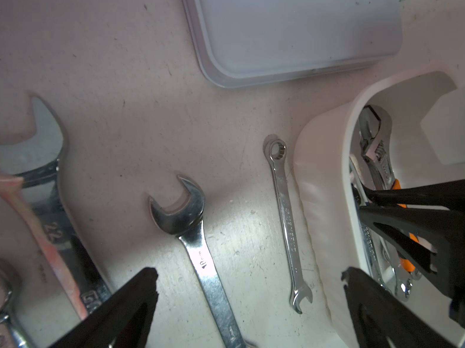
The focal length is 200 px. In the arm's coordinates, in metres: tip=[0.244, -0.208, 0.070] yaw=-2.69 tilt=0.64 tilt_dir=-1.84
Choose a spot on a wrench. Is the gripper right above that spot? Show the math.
Wrench: pixel (276, 158)
Spot straight below the gripper: (215, 239)
Error right in the picture ≈ 0.053 m
Error up in the picture ≈ 0.058 m
Picture right, in the arm's axes = (cos(yaw), sin(yaw)) = (cos(-2.69), sin(-2.69)) = (-0.900, -0.436)
Picture up, in the arm's axes = (-sin(yaw), cos(yaw)) = (0.436, -0.900)
Move = error right × picture right + error up × picture up = 0.053 × (-0.900, -0.436) + 0.058 × (0.436, -0.900) = (-0.022, -0.075) m
New position = tip + move = (0.244, -0.208) + (-0.022, -0.075) = (0.222, -0.283) m
Distance to move = √((-0.022)² + (-0.075)²) = 0.078 m
Lined up (within 0.02 m)? 0.078 ≥ 0.02, so no
